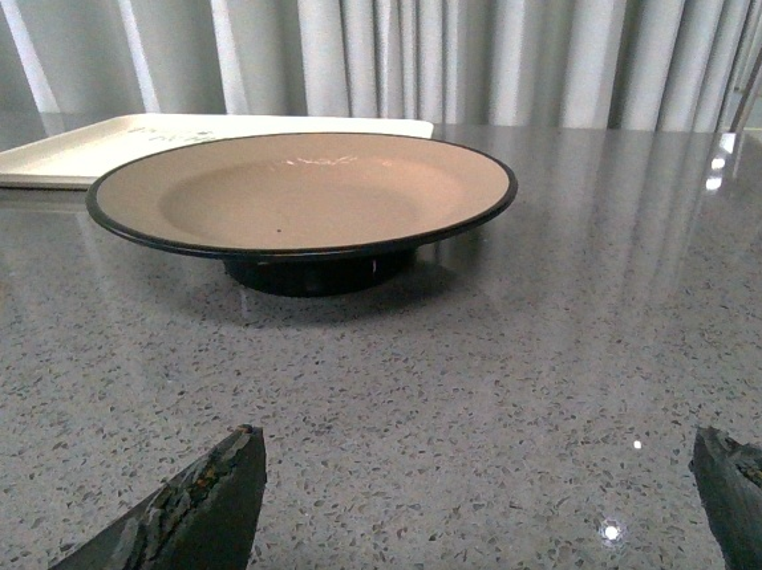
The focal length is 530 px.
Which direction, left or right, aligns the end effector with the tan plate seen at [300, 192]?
left
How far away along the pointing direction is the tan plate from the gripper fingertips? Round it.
0.27 metres
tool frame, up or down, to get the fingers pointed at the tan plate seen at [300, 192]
down
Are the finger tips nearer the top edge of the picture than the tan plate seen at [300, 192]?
no
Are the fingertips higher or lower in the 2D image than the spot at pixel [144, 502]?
higher
